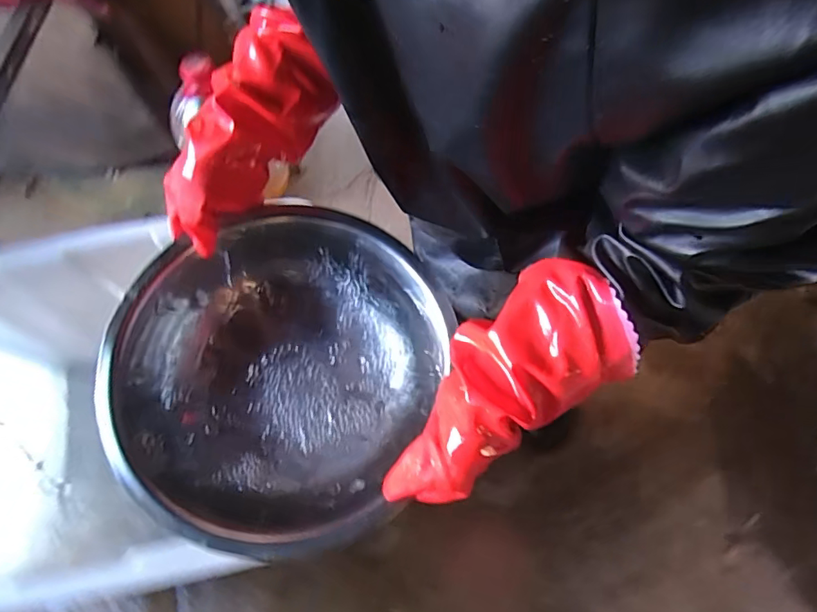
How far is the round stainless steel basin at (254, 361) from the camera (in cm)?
51.4
